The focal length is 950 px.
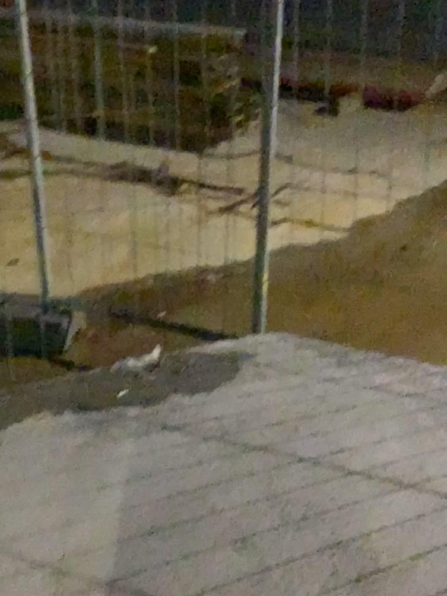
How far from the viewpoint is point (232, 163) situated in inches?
124

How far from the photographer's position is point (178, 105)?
308 centimetres

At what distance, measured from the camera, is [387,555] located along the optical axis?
2126 millimetres

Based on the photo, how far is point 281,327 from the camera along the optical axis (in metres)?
3.99

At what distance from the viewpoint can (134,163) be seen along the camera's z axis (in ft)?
10.5

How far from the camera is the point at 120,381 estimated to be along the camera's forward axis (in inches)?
116

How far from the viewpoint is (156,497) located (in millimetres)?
2376

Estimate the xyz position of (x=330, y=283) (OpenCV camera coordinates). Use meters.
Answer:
(0.48, -0.06, 4.28)

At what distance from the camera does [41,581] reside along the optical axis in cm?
209

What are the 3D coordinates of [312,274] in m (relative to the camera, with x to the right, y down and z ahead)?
(0.40, -0.11, 4.35)

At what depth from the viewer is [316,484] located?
2400 millimetres

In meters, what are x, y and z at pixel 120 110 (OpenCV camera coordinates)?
(-0.35, -0.64, 3.20)

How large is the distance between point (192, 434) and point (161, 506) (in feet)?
1.14
